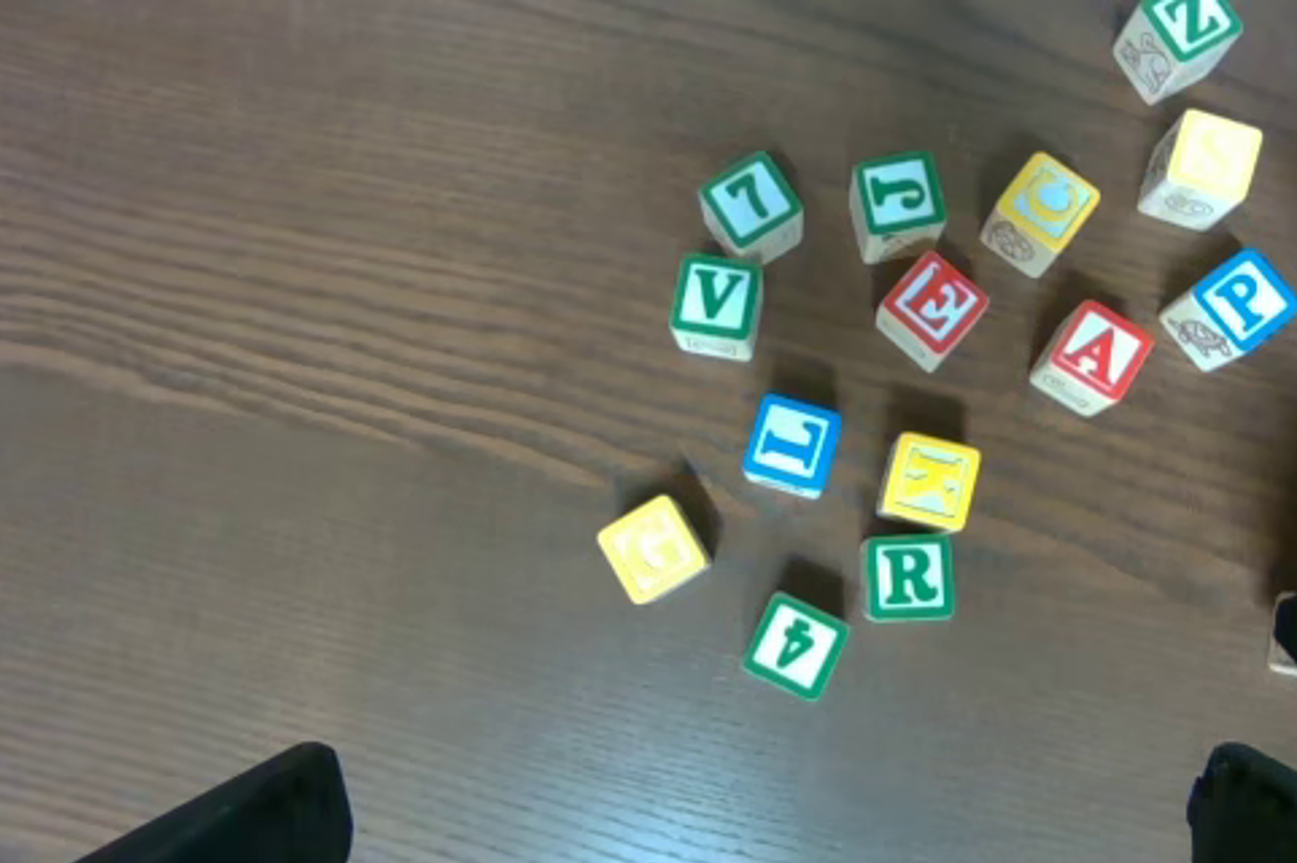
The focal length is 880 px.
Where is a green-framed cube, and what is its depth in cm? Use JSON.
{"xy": [715, 300], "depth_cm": 32.6}
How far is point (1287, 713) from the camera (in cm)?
33.3
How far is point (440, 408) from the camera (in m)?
0.36
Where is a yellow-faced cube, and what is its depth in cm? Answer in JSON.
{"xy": [651, 543], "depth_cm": 31.8}
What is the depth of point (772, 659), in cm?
31.2
